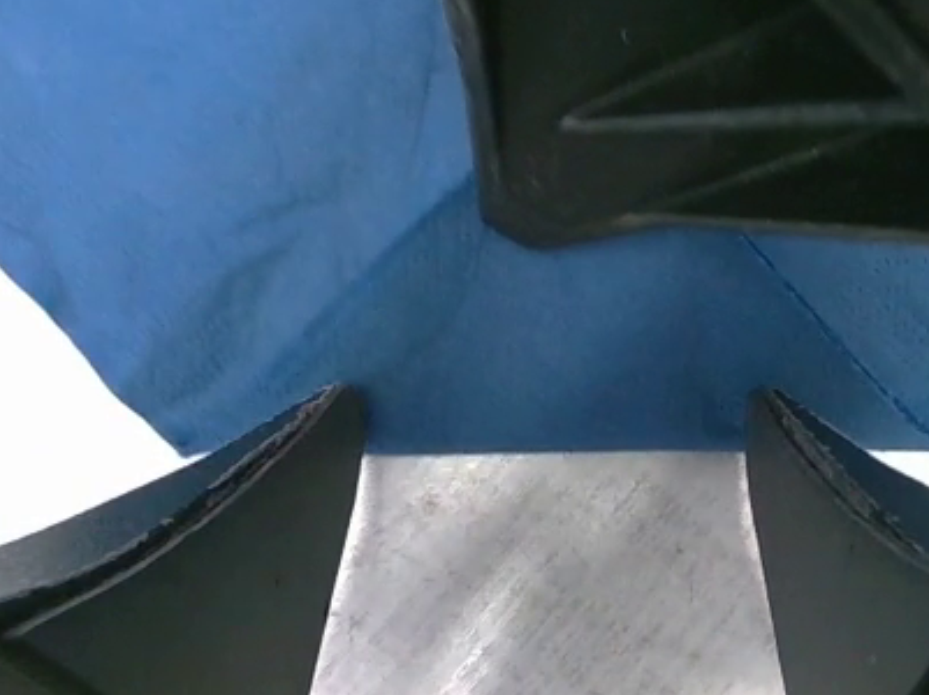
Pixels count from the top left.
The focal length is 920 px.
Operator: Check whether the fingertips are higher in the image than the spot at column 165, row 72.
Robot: no
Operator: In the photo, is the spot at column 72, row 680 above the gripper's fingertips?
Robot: no
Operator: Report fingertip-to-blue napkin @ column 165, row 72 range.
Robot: 96 mm
